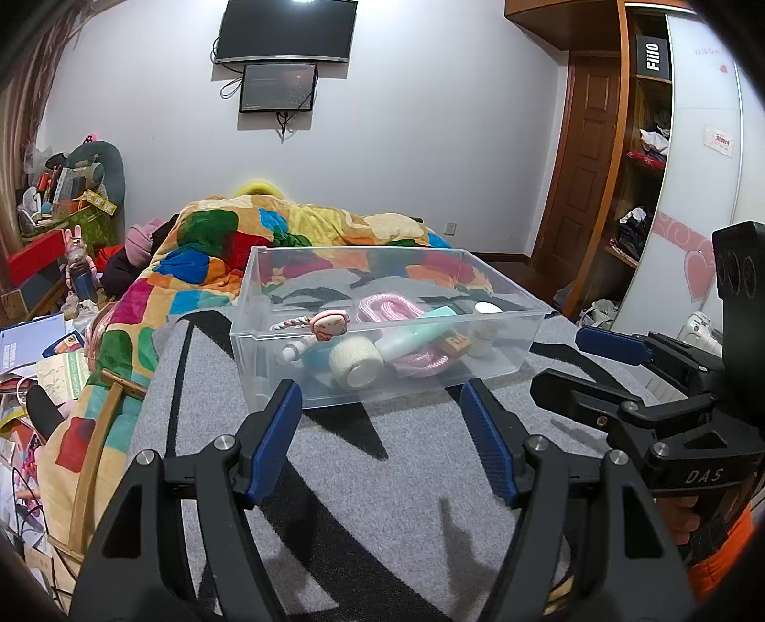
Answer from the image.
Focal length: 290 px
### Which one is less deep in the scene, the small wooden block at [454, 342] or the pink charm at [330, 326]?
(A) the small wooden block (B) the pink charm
(B)

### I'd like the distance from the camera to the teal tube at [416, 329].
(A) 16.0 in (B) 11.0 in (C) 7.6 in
(C)

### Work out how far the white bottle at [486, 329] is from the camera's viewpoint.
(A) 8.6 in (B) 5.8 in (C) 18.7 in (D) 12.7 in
(A)

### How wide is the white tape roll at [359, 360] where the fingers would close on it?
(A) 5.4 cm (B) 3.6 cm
(B)

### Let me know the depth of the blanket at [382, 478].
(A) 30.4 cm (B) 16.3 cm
(B)

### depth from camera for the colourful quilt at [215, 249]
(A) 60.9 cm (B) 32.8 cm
(A)

